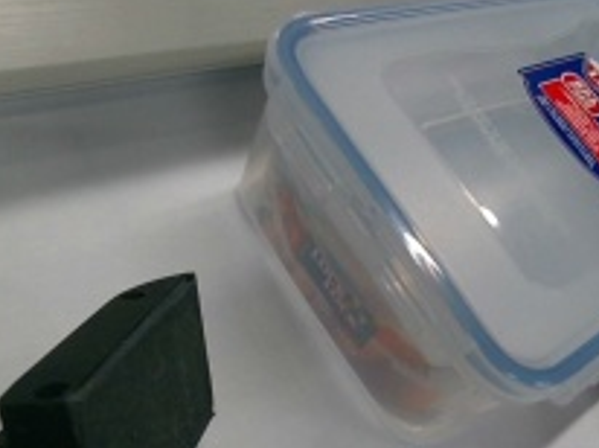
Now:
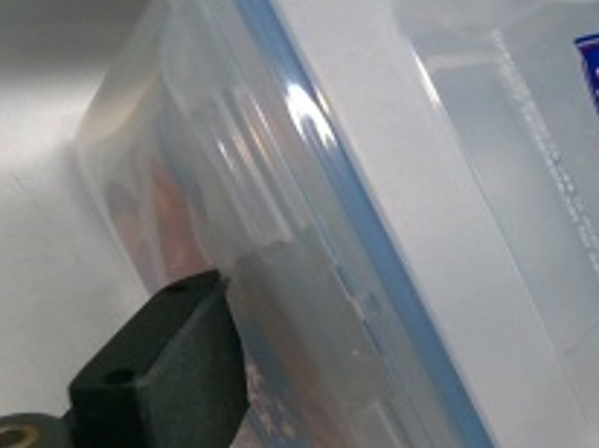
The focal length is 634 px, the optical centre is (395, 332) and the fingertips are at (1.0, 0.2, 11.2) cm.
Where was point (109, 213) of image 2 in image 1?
[258, 224]
